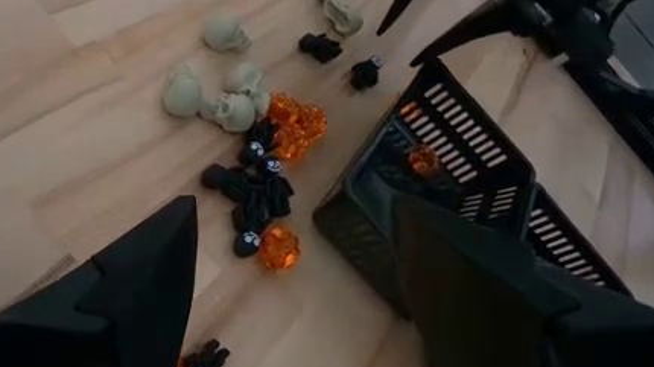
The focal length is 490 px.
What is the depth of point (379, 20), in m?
0.432
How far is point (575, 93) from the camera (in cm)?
59.0
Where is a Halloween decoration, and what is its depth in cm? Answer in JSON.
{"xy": [342, 15], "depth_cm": 38.8}
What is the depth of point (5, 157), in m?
0.220
